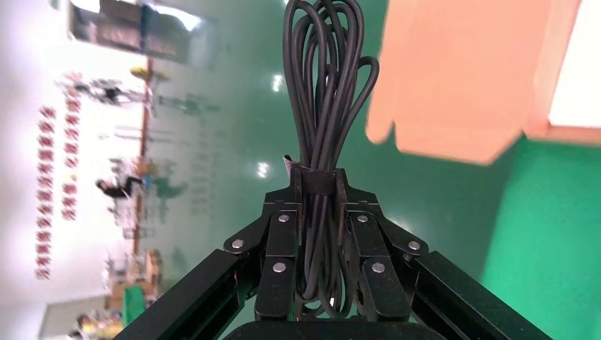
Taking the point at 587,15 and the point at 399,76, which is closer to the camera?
the point at 587,15

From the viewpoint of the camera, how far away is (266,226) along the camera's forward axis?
0.12 meters

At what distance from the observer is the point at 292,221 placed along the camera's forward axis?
120 mm

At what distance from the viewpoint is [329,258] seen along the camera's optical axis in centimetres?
15.7

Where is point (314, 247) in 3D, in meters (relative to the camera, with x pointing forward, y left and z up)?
(0.154, -0.007, -0.037)

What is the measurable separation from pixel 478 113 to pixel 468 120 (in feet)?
0.05

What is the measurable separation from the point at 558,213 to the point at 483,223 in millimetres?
81

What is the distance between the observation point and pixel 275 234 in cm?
11.2

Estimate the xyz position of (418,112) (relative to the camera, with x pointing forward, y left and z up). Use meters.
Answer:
(0.459, -0.175, 0.092)

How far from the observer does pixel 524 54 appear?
0.35 meters

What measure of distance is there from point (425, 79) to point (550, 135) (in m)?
0.17

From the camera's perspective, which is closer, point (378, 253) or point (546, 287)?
point (378, 253)

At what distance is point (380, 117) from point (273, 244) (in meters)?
0.45

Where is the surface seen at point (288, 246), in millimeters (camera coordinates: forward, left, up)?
(104, 4, -25)

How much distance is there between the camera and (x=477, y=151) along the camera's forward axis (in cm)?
40.0

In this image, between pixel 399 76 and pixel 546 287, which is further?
pixel 399 76

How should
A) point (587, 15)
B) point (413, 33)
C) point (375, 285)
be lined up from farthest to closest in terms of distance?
point (413, 33), point (587, 15), point (375, 285)

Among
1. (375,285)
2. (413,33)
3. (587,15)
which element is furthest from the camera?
(413,33)

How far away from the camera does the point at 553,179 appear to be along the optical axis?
348 mm

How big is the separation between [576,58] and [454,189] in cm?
19.7

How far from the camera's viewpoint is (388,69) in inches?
19.66

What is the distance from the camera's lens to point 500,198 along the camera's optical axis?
391 millimetres

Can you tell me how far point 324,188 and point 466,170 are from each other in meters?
0.34
